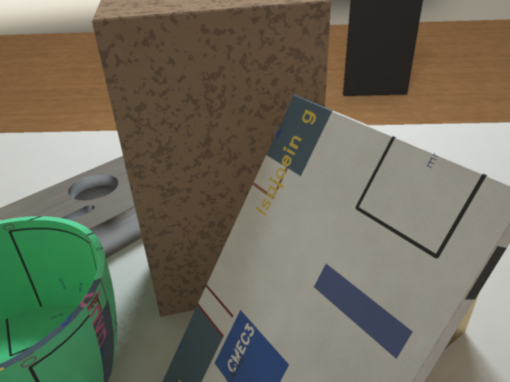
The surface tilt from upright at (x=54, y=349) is 1 deg.
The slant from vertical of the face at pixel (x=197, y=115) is 0 deg.
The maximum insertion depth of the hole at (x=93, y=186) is 1.2 centimeters.
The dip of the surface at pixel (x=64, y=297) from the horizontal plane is 76 deg.
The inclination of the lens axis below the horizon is 33 deg.
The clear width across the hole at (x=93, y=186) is 4.4 centimeters.
